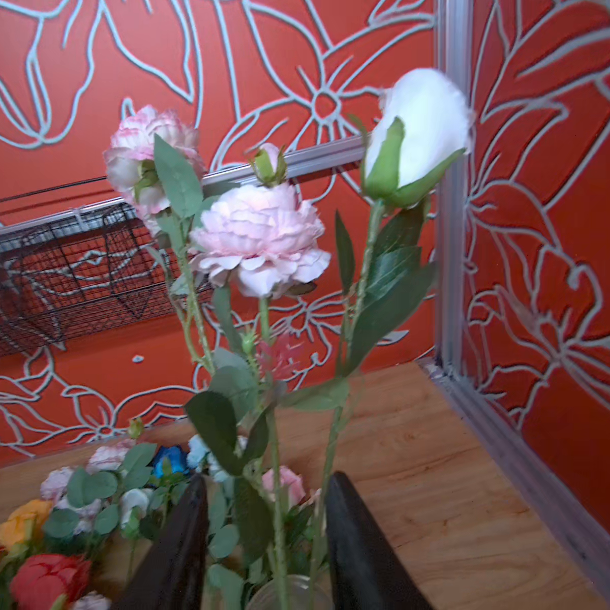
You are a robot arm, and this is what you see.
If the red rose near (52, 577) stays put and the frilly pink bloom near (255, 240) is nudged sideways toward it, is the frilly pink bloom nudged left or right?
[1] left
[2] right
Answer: 1
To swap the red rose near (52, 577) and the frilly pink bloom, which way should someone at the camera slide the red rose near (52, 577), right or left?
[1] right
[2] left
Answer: 1
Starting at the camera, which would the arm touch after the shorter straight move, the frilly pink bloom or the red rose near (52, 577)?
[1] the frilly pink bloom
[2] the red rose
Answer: 1
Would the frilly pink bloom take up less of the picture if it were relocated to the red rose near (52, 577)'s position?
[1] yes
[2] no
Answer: 1
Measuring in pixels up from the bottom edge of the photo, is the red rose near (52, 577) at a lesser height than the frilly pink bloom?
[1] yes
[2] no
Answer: 1
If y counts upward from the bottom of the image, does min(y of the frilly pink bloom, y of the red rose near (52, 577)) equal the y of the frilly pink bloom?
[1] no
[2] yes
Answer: 1
